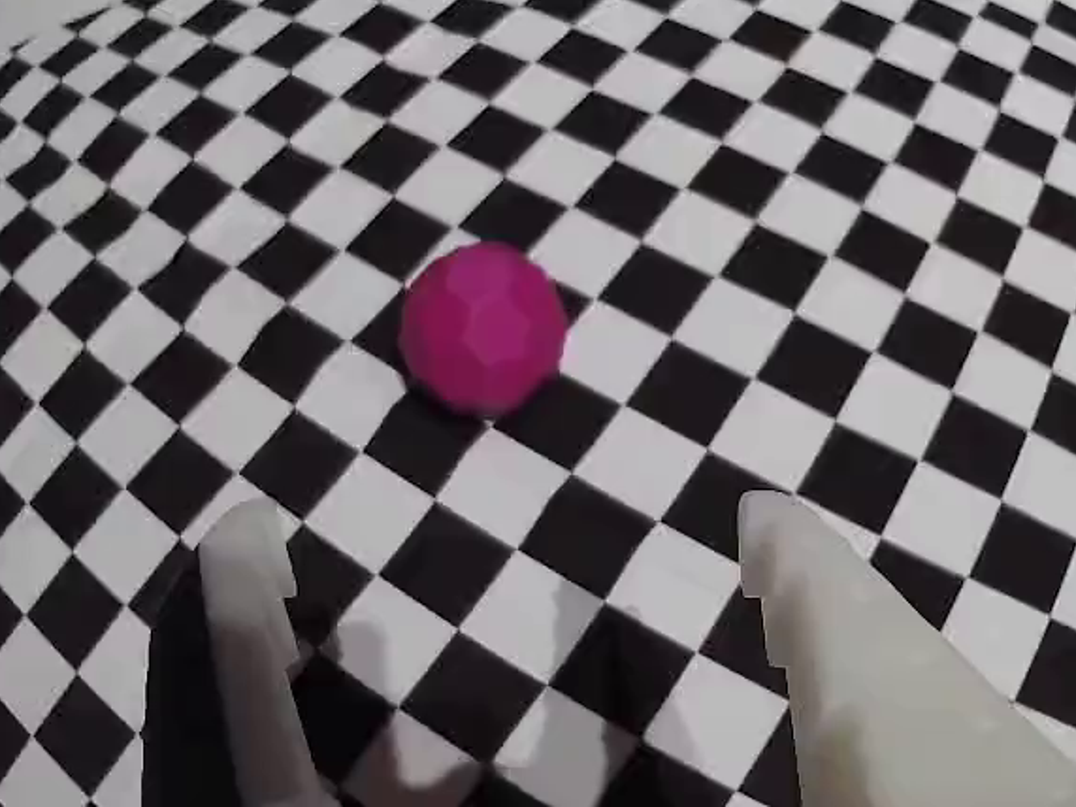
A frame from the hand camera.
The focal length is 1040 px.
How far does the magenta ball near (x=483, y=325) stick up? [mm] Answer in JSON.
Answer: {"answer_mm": 32}
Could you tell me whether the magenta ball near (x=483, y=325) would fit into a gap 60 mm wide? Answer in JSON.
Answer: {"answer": true}
